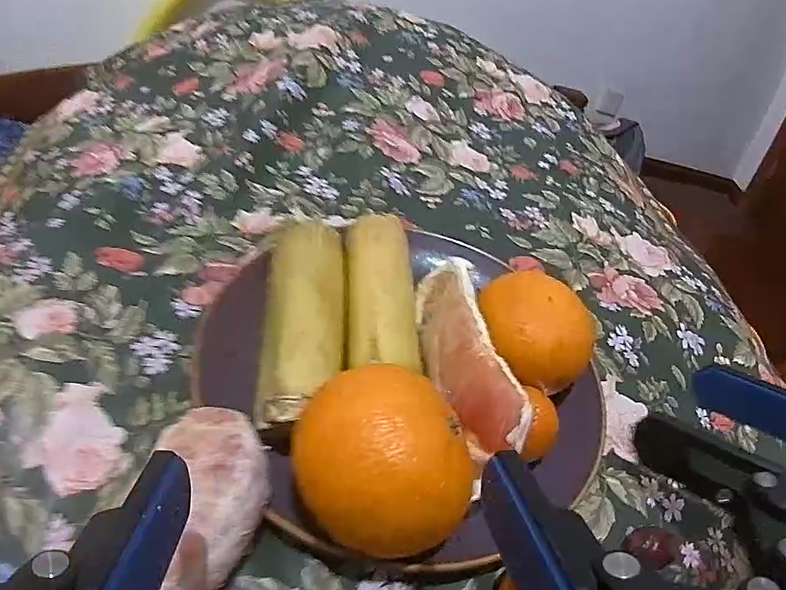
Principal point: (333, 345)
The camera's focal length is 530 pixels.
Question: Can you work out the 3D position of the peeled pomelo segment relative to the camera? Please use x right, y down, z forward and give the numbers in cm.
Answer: (5.3, 2.1, 20.3)

